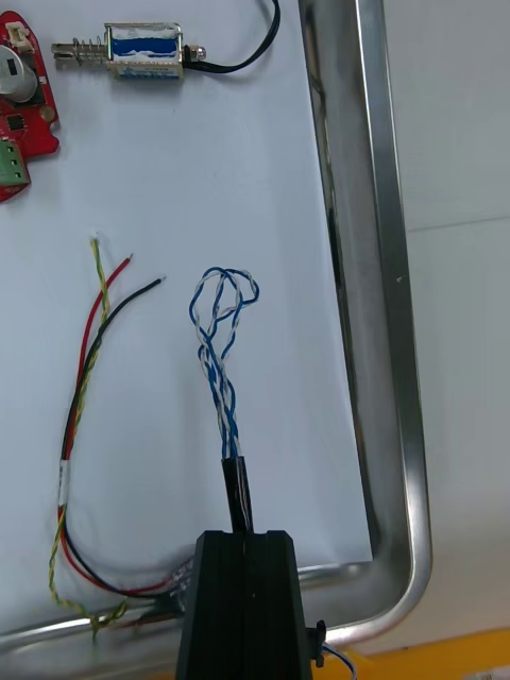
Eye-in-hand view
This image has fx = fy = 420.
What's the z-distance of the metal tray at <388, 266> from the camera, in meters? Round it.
0.17 meters
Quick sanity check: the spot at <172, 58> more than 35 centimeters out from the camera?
no
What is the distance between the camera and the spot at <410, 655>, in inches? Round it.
9 inches
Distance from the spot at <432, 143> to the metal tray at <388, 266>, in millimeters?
74 millimeters
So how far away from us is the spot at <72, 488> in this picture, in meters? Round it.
0.21 meters
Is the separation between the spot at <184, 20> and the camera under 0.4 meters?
yes
